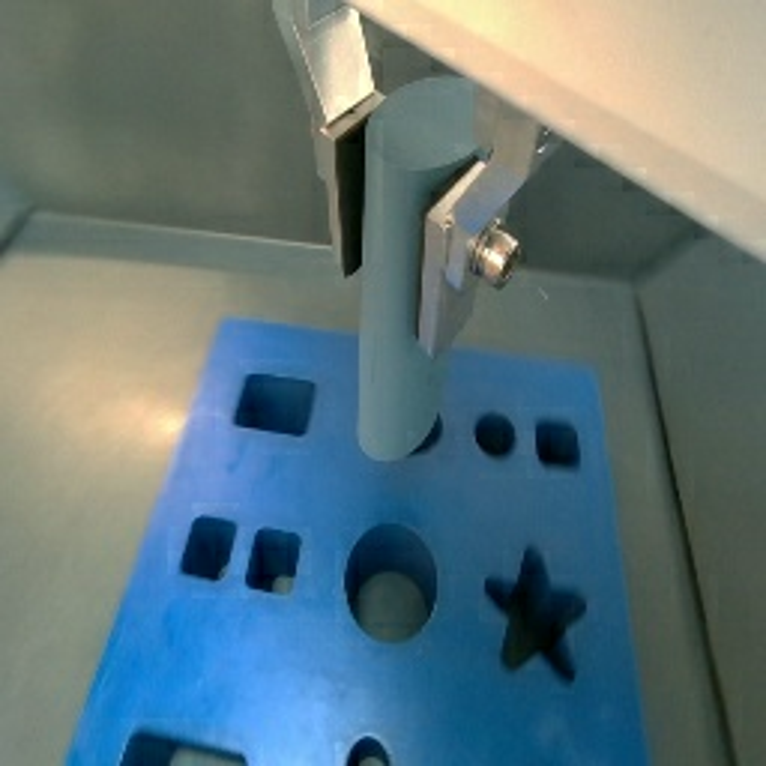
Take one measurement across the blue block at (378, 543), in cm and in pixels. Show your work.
True size ≈ 23.1 cm
Endpoints: (145, 543), (617, 543)
Size in pixels = 617 - 145 = 472 px
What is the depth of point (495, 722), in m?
0.191
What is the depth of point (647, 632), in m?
0.255
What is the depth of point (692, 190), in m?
0.062
